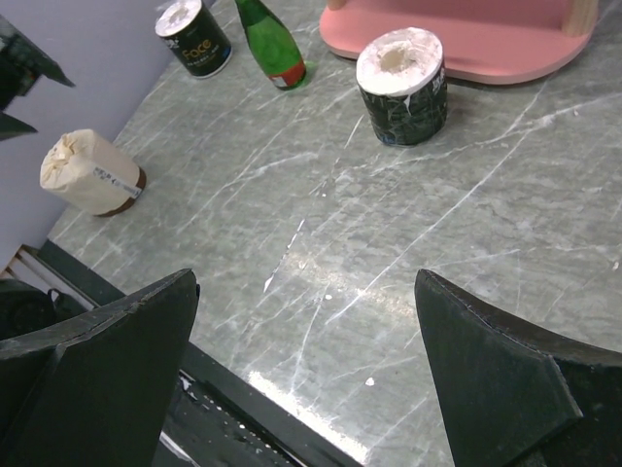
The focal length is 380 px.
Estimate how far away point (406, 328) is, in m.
0.409
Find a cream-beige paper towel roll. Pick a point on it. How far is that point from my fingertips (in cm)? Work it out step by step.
Where the fingertips would meet: at (304, 279), depth ≈ 14.9 cm
Cream-beige paper towel roll: at (85, 170), depth ≈ 58.1 cm
Forward = object depth - fingertip depth = 58.1 - 14.9 = 43.2 cm
Right of the fingertips ≈ -35.4 cm
Down from the fingertips ≈ -11.2 cm
Distance = √(forward² + right² + down²) = √(43.2² + (-35.4)² + (-11.2)²) = 57.0 cm
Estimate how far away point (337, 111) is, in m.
0.577
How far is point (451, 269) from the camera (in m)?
0.417
